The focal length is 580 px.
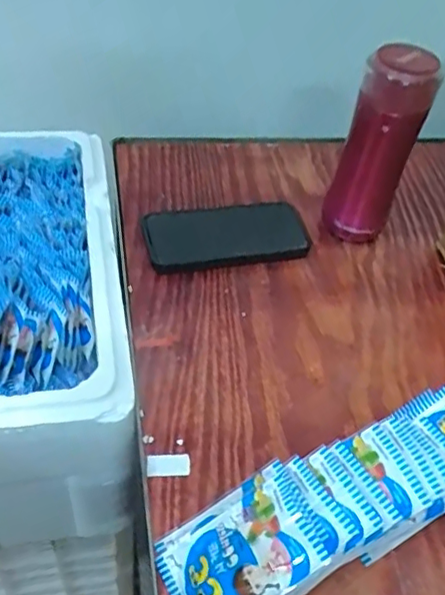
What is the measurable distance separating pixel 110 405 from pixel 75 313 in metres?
0.134

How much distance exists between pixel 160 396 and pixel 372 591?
213 mm

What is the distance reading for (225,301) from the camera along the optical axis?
0.562 m

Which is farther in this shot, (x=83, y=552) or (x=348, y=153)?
(x=83, y=552)

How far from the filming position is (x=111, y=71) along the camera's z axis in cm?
69.4

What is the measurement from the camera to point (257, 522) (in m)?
0.361

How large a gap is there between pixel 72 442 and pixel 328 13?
726mm

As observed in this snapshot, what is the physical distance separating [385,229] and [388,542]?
0.355 metres

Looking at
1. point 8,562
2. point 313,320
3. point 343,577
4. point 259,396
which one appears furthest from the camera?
point 8,562

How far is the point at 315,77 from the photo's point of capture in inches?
37.32

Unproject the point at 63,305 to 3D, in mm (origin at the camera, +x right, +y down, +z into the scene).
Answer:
(-151, 8, 551)

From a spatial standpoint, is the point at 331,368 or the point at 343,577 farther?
the point at 331,368

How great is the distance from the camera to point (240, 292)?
0.570 metres

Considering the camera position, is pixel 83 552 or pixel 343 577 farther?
pixel 83 552

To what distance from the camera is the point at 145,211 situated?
2.078ft

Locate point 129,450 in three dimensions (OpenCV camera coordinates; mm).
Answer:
(-79, 129, 482)

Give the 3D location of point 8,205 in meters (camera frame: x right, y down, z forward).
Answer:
(-0.237, -0.101, 0.648)

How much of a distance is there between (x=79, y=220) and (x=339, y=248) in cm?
27.6

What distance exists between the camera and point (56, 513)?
53.0 cm

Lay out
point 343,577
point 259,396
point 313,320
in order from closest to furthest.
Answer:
1. point 343,577
2. point 259,396
3. point 313,320

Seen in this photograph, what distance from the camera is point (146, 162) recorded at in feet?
2.314

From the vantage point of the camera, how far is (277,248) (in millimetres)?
601

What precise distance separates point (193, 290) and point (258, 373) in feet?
0.360
